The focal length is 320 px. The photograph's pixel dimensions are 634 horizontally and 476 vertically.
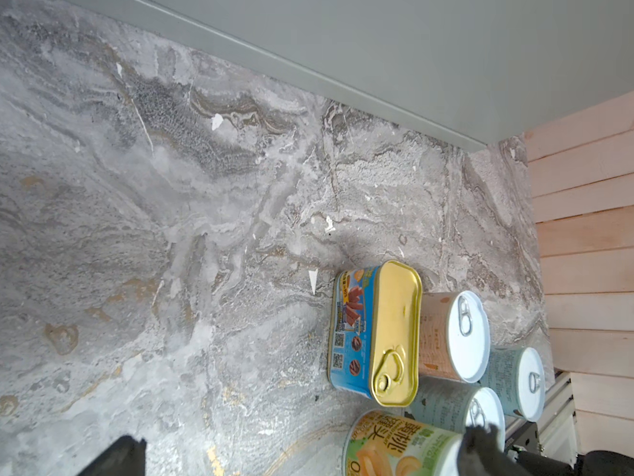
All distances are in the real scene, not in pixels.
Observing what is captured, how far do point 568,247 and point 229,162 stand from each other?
691 mm

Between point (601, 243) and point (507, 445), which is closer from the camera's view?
point (507, 445)

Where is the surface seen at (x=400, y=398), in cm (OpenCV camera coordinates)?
(6.2, 11.4, 23.9)

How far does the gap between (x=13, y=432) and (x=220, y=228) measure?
142 millimetres

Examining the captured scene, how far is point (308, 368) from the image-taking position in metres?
0.25

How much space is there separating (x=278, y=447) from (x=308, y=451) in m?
0.03

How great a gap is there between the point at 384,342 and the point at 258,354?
92 millimetres

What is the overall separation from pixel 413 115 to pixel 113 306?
1.064 feet

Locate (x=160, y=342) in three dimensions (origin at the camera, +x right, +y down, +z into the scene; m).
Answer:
(-0.093, 0.058, 0.181)

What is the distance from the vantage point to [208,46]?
0.741ft

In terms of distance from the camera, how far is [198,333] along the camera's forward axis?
197 millimetres

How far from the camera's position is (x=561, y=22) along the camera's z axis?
25.1 centimetres

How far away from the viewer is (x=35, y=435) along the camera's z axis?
0.14 m

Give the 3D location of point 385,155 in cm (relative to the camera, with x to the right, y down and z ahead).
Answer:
(6.9, -7.8, 35.1)

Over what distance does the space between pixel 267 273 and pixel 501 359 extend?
0.961 ft

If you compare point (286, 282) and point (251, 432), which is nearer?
point (251, 432)

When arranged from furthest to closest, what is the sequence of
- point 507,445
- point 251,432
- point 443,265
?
point 507,445
point 443,265
point 251,432

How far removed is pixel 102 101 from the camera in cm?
18.3

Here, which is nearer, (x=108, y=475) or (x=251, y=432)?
(x=108, y=475)

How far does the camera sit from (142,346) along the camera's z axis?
6.90 inches

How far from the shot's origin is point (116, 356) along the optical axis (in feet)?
0.54

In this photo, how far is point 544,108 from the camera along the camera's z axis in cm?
37.9

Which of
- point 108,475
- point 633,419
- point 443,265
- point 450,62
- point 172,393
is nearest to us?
point 108,475
